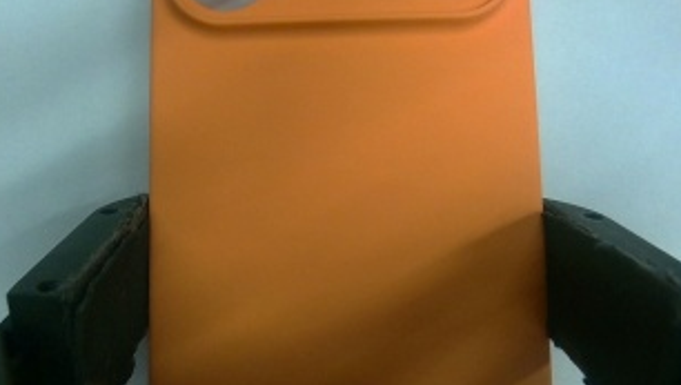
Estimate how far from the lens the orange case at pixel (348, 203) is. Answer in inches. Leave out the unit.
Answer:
3.3
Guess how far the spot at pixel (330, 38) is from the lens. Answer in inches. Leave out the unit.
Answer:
3.3
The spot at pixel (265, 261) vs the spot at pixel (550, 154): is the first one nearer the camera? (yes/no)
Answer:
Yes
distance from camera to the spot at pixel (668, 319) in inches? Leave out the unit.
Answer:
2.5
